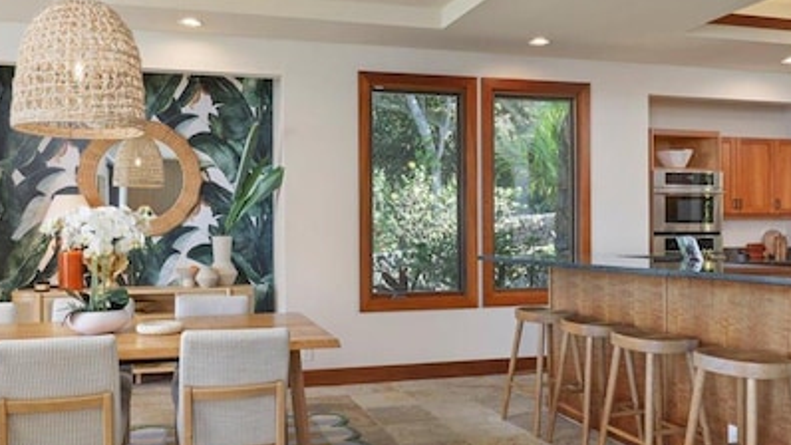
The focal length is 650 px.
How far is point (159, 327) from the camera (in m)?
3.049
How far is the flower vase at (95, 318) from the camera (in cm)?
297.5
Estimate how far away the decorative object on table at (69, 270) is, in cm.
308.2
